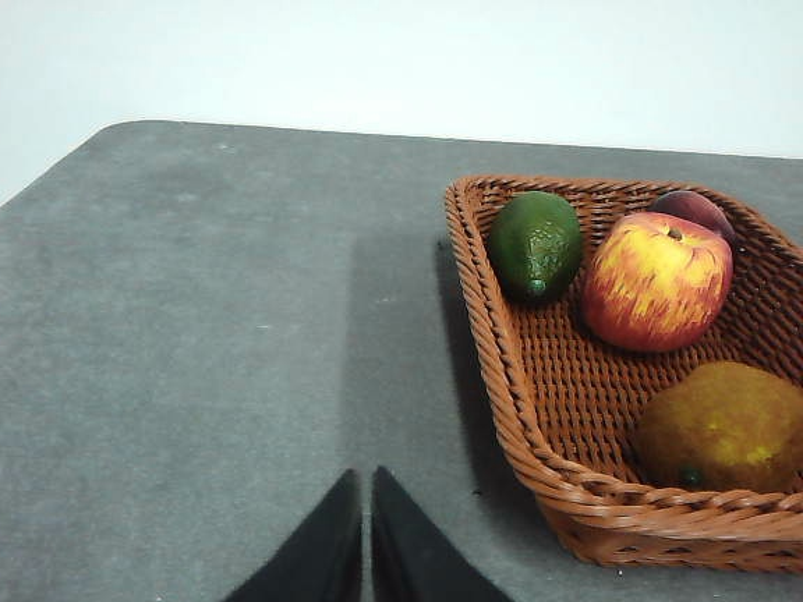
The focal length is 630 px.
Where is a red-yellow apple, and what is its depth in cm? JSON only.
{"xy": [657, 278], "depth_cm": 31.1}
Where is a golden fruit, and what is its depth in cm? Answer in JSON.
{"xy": [720, 424], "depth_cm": 24.0}
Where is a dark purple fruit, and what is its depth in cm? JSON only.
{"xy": [694, 209], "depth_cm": 36.7}
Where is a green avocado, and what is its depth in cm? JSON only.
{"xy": [536, 244], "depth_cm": 35.8}
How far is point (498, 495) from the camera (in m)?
0.272
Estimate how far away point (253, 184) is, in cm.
55.4
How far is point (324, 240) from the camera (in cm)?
47.0
